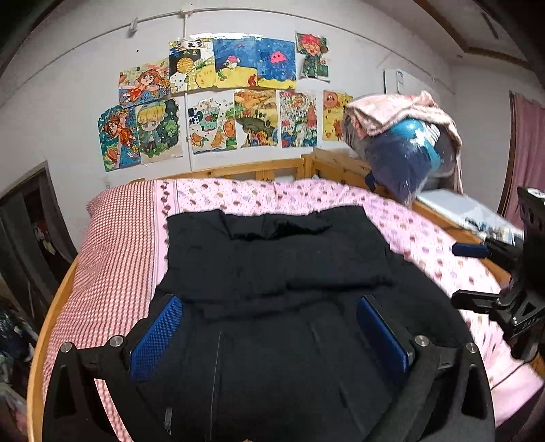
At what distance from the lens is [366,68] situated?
1077mm

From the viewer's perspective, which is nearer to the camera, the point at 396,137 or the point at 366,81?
the point at 396,137

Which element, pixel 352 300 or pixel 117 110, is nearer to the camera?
pixel 352 300

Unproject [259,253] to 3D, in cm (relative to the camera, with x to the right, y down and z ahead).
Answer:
(-1.9, 3.0, 37.8)

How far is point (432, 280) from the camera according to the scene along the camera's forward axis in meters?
0.322

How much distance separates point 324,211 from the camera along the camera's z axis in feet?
1.907

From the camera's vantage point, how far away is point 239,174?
1183mm

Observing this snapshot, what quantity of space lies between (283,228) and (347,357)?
32.6cm

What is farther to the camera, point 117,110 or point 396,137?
point 117,110

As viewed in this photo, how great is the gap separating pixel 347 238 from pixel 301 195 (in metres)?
0.273

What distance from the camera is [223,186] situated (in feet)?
2.109

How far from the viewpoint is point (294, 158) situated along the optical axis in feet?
4.128

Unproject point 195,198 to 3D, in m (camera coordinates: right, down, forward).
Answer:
(-0.212, -0.111, 0.572)

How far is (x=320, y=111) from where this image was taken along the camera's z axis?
3.869 feet

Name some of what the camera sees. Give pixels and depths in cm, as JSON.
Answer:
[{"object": "pink dotted bedsheet", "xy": [307, 197], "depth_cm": 69.3}, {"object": "large black garment", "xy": [273, 265], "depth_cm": 33.9}, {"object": "red checked sheet", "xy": [112, 244], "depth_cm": 36.9}]

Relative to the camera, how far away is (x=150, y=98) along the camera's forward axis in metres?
0.817

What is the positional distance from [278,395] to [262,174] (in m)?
1.173
